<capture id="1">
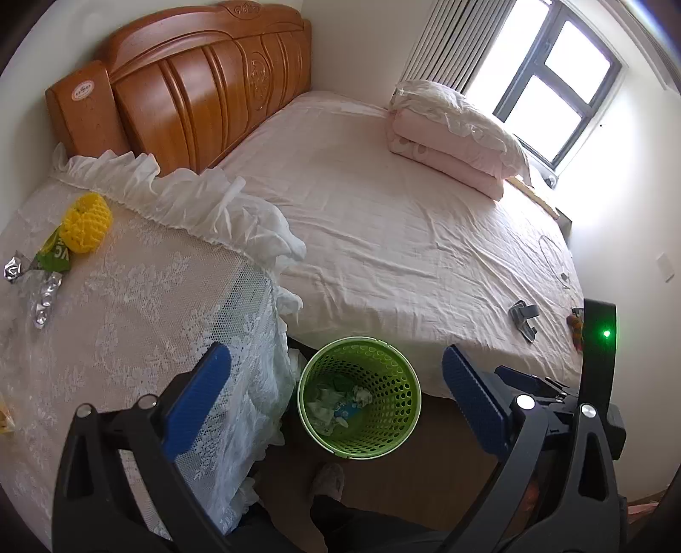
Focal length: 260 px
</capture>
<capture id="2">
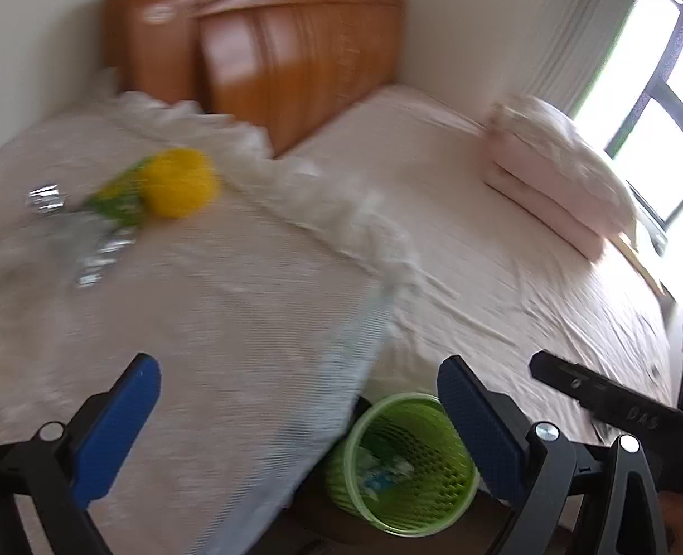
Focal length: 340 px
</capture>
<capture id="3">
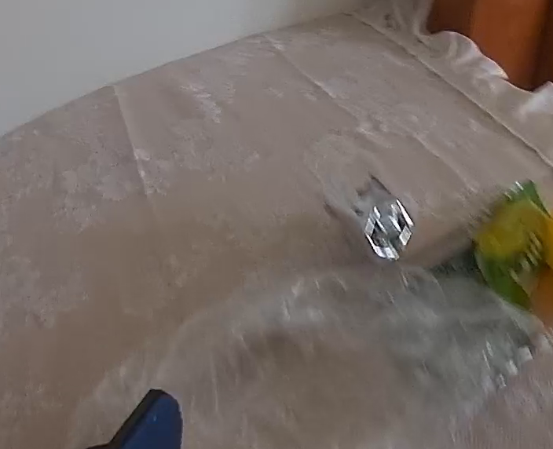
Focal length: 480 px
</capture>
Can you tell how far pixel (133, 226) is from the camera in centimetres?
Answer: The camera is separated from pixel (133, 226) by 31 centimetres.
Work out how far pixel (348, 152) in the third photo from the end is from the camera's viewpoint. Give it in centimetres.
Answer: Pixel (348, 152) in the third photo from the end lies at roughly 101 centimetres from the camera.
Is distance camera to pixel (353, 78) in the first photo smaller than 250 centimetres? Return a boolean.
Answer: true
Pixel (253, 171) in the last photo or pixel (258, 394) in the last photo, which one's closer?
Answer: Between pixel (258, 394) in the last photo and pixel (253, 171) in the last photo, the one that comes first in depth is pixel (258, 394) in the last photo.
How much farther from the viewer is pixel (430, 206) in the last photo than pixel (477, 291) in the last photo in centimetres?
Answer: Relative to the camera, pixel (430, 206) in the last photo is deeper than pixel (477, 291) in the last photo by 9 centimetres.
